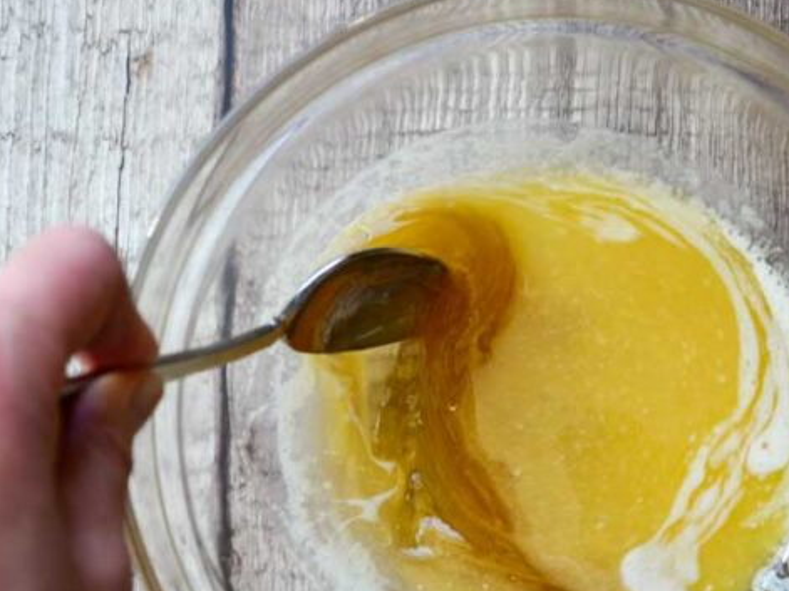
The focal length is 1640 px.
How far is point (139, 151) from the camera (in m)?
0.421
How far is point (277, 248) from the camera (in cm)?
38.4
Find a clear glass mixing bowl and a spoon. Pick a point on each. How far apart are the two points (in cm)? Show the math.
Clear glass mixing bowl: pixel (701, 148), depth ≈ 39.5 cm
Spoon: pixel (322, 313), depth ≈ 35.9 cm
Offset across the image ≈ 9.5 cm
Depth offset = 39.5 - 35.9 = 3.6 cm
Straight-line distance = sqrt(offset across the image^2 + depth offset^2) = sqrt(9.5^2 + 3.6^2) = 10.2 cm
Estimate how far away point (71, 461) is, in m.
0.303
